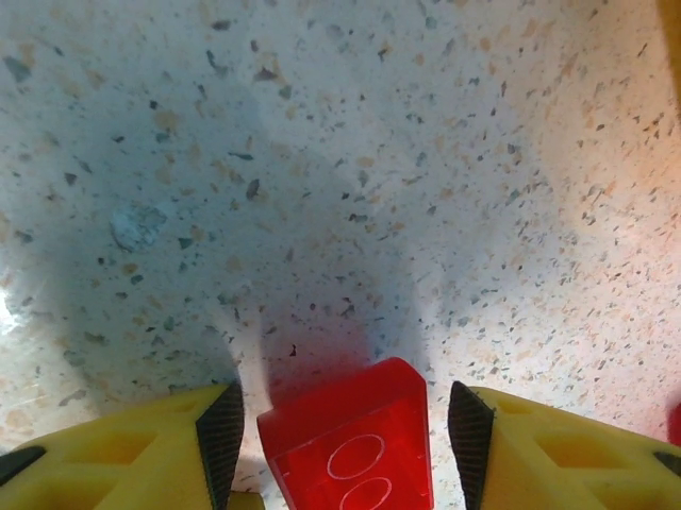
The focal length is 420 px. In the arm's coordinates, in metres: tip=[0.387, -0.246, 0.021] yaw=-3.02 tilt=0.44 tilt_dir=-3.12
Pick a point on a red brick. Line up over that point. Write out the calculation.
Red brick: at (351, 452)
Going straight down, the gripper lands at: (346, 406)
Gap right in the image ≈ -0.003 m
Gap up in the image ≈ -0.005 m
Image right, in the arm's axes = (cos(yaw), sin(yaw)) = (cos(-3.02), sin(-3.02)) = (-0.993, -0.121)
Image up, in the arm's axes = (-sin(yaw), cos(yaw)) = (0.121, -0.993)
Move = gap right · image right + gap up · image up = -0.003 · (-0.993, -0.121) + (-0.005) · (0.121, -0.993) = (0.002, 0.005) m
Target = tip + move = (0.387, -0.246) + (0.002, 0.005) = (0.389, -0.241) m
Distance to move = √(0.002² + 0.005²) = 0.005 m
Lined up before moving (within 0.02 m)? 0.005 < 0.02, so yes
